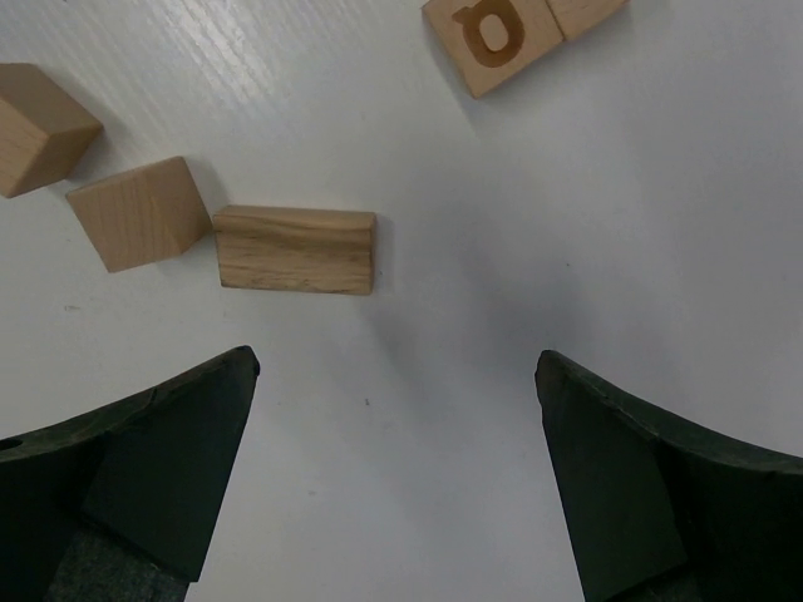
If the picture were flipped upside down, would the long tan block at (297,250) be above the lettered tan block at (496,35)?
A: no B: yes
B
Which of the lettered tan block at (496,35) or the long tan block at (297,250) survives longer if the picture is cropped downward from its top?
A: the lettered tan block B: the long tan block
B
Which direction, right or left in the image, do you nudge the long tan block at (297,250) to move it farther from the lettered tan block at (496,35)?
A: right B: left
B
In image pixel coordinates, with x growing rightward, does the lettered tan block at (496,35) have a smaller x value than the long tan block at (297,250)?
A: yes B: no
B
